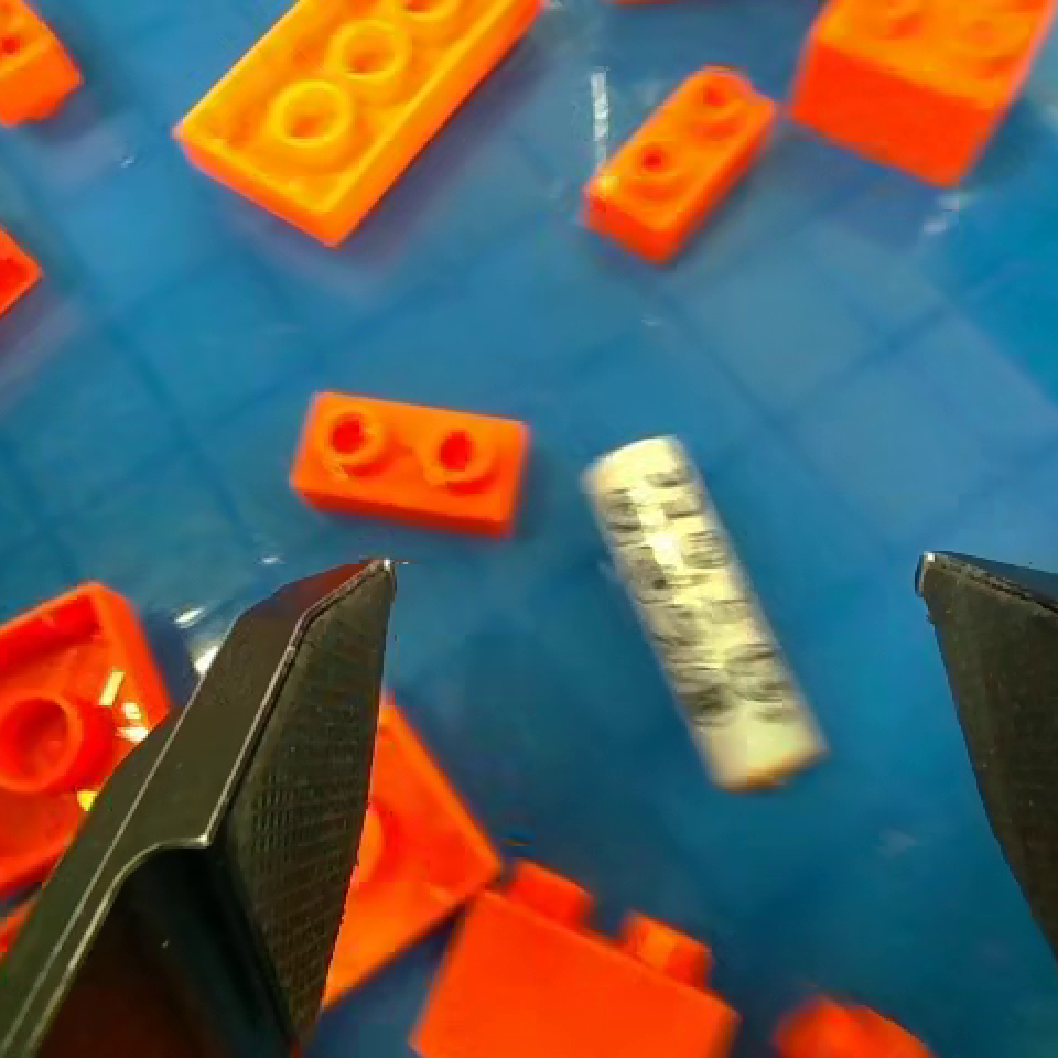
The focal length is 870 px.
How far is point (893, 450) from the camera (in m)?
0.14
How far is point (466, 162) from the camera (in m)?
0.16
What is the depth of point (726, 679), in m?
0.12
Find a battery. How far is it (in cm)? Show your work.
Pixel: (697, 607)
Edges: (648, 638), (751, 592)
Size in the image = sqrt((751 - 648)^2 + (638 - 592)^2) = 113 px
Physical size: about 1.6 cm
Distance from the camera = focal length * physical size / size in the image = 870 * 1.6 / 113 = 12.3 cm
